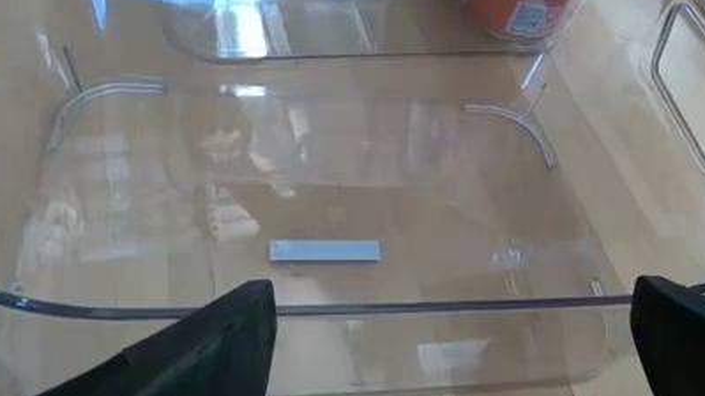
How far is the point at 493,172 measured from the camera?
28.0 cm

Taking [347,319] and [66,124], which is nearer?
[347,319]

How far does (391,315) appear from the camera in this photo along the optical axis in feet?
0.737

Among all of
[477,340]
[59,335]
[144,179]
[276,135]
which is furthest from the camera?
[276,135]

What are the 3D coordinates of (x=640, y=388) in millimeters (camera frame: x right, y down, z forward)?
(116, 76, 219)

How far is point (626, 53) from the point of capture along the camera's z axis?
36.5 centimetres

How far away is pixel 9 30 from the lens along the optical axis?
0.288 metres

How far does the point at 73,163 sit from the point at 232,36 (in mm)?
109

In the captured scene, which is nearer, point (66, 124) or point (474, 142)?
point (66, 124)

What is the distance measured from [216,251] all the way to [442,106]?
14.2 centimetres

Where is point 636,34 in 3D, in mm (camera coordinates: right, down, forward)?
(196, -113, 383)

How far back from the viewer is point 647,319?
0.099 metres

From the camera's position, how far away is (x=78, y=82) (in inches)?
10.80

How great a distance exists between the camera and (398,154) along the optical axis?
277 mm

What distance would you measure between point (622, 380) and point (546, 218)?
0.081 m

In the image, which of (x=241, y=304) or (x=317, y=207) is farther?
(x=317, y=207)

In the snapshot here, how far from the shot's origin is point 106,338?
8.02 inches

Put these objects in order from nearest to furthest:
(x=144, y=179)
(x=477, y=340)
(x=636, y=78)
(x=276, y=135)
1. (x=477, y=340)
2. (x=144, y=179)
3. (x=276, y=135)
4. (x=636, y=78)

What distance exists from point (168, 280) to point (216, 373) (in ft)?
0.488

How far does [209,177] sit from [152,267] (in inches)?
1.89

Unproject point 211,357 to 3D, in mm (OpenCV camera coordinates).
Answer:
(-19, 22, 79)

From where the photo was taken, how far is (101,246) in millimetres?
226

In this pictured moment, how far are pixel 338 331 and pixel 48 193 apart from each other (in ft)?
0.415
